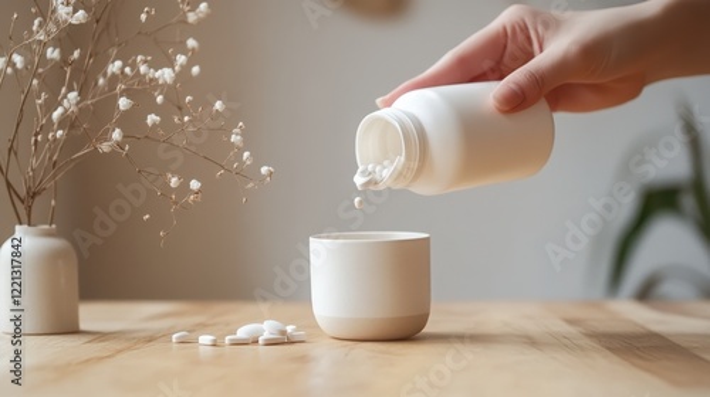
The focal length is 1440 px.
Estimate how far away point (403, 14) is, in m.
1.271
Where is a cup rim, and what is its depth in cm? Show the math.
Location: (369, 236)
Edges: (311, 237), (429, 236)
Size in pixels = √((429 - 311)² + (237 - 236)²) = 118 px
Real size ≈ 6.9 cm
Distance = focal length × real size / size in pixels = 1440 × 6.9 / 118 = 84.2 cm
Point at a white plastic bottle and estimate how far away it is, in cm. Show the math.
Location: (450, 141)
Edges: (355, 149), (553, 132)
Size in pixels = √((553 - 355)² + (149 - 132)²) = 199 px
Real size ≈ 10.8 cm
Distance = focal length × real size / size in pixels = 1440 × 10.8 / 199 = 78.2 cm
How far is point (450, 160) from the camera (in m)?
0.774
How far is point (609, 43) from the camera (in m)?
0.858
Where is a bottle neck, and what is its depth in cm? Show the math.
Location: (391, 145)
Edges: (377, 111), (408, 185)
Size in pixels = √((408 - 377)² + (185 - 111)²) = 80 px
Real size ≈ 4.6 cm
Distance = focal length × real size / size in pixels = 1440 × 4.6 / 80 = 82.8 cm
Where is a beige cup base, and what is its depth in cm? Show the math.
Location: (372, 326)
Edges: (320, 326), (425, 325)
Size in pixels = √((425 - 320)² + (326 - 325)²) = 105 px
Real size ≈ 5.8 cm
Distance = focal length × real size / size in pixels = 1440 × 5.8 / 105 = 79.5 cm
